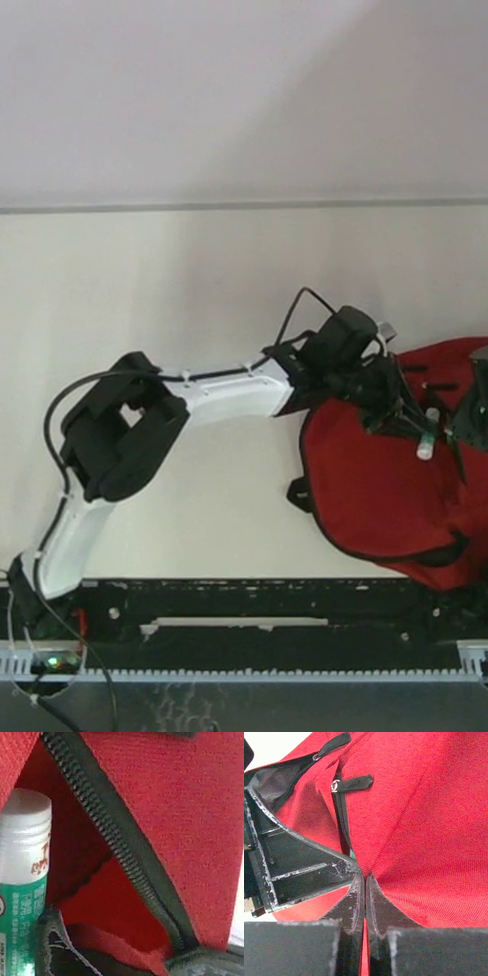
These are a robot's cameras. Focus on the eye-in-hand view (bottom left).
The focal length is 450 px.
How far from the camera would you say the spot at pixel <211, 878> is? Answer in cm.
Estimated at 13.6 cm.
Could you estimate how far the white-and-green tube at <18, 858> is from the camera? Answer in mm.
Somewhere near 111 mm.
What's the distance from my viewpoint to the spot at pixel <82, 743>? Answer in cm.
Somewhere near 9.9 cm.
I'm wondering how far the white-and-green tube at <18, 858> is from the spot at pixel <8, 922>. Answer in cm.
It's about 1.9 cm.
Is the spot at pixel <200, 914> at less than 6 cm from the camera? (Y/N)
N
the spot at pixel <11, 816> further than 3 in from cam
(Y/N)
Y
